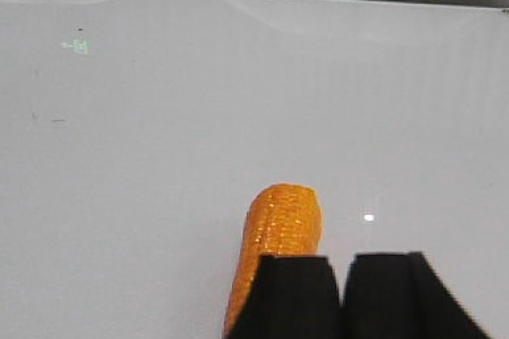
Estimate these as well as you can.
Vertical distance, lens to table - 259 mm.
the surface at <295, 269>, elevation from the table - 184 mm.
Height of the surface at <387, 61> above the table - 0 mm.
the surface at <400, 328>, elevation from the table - 187 mm.
